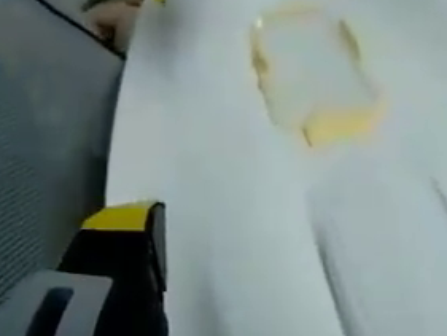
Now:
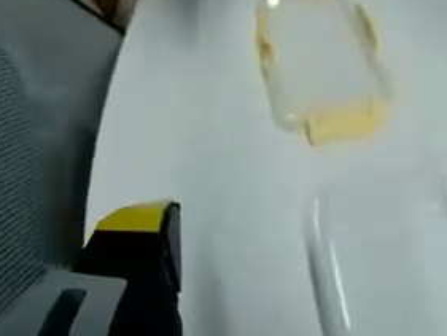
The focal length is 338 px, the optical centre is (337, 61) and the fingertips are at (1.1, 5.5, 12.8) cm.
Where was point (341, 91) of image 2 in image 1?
[332, 98]
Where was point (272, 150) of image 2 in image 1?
[272, 154]
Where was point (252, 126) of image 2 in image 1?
[251, 134]
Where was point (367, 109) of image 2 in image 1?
[359, 113]
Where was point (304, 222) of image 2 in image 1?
[309, 216]
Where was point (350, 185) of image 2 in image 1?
[348, 181]
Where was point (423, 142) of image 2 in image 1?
[413, 141]
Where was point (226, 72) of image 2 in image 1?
[224, 88]
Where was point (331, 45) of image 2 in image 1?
[319, 58]
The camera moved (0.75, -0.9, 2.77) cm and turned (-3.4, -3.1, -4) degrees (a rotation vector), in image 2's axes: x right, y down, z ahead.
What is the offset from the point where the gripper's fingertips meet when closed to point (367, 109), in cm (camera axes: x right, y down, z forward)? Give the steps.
In image 1: (359, 113)
Lens distortion: small
With the camera's turn undone = (359, 113) rotated by (3.4, 3.1, 4) degrees = (374, 95)
Shift in y = 95 - 109 = -14 px
Pixels from centre = 95 - 61 = 34 px
Depth = (focal length · move down - pixels from centre · move ahead) / shift = (338 · (-0.9) - 34 · 2.77) / (-14) = (-304.2 - 94.18) / (-14) = -398.38 / (-14) = 28.5 cm
Right of the camera = (x - centre x) · depth / focal length = (367 - 337) · 28.5 / 338 = 2.5 cm
Down from the camera = (y - centre y) · depth / focal length = (109 - 61) · 28.5 / 338 = 4.0 cm
From the fingertips = (right, down, depth) - fingertips = (2.5, 4.0, 28.5) - (1.1, 5.5, 12.8) = (1.4, -1.5, 15.7) cm
If I closed now, would that point be between the fingertips? no
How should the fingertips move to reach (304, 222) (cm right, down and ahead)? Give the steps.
In image 1: (309, 216)
Lens distortion: large, but it has little effect on this depth
With the camera's turn undone = (309, 216) rotated by (3.4, 3.1, 4) degrees = (318, 190)
Shift in y = 190 - 222 = -32 px
Pixels from centre = 190 - 61 = 129 px
Depth = (focal length · move down - pixels from centre · move ahead) / shift = (338 · (-0.9) - 129 · 2.77) / (-32) = (-304.2 - 357.33) / (-32) = -661.53 / (-32) = 20.7 cm
Right of the camera ≈ -2.2 cm
Down from the camera ≈ 10.7 cm
From the fingertips = (right, down, depth) - fingertips = (-2.2, 10.7, 20.7) - (1.1, 5.5, 12.8) = (-3.3, 5.2, 7.9) cm
If I closed now, would that point be between the fingertips? no
